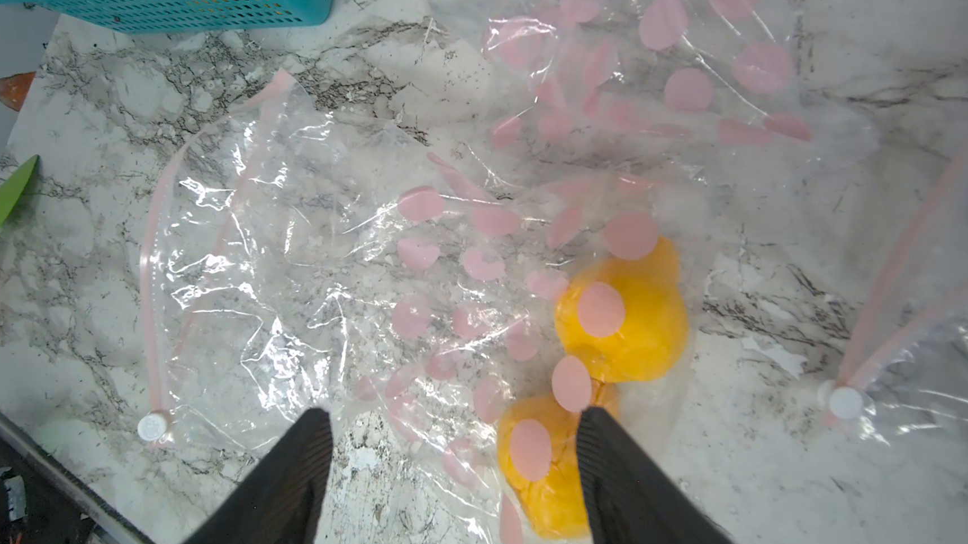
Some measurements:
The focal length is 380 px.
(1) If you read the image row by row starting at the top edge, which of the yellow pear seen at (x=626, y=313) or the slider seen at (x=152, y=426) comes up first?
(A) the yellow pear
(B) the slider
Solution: A
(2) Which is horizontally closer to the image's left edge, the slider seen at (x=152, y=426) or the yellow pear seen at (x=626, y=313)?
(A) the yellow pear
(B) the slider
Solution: B
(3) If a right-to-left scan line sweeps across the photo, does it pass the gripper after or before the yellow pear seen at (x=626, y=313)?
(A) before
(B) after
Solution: B
